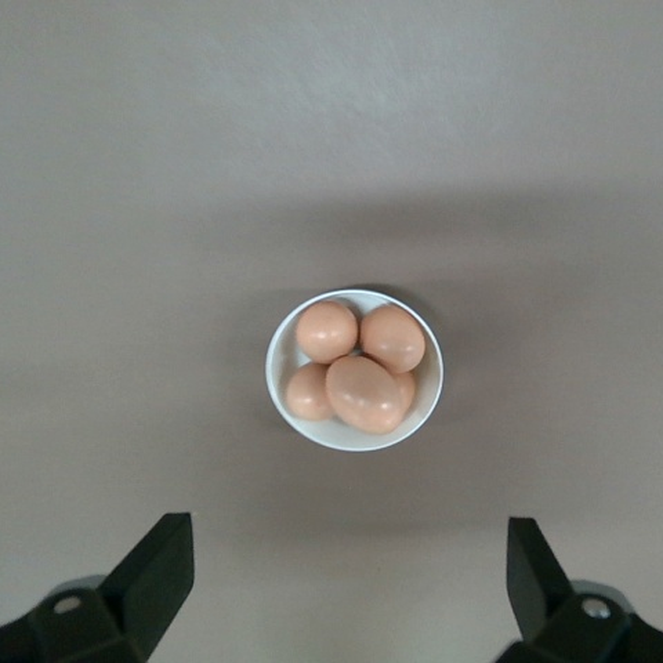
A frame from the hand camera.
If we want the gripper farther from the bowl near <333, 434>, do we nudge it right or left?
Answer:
right
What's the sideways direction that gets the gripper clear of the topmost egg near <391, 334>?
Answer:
left
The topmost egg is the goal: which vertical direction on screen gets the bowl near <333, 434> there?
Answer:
up
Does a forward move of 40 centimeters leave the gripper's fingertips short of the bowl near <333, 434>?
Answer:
Nope
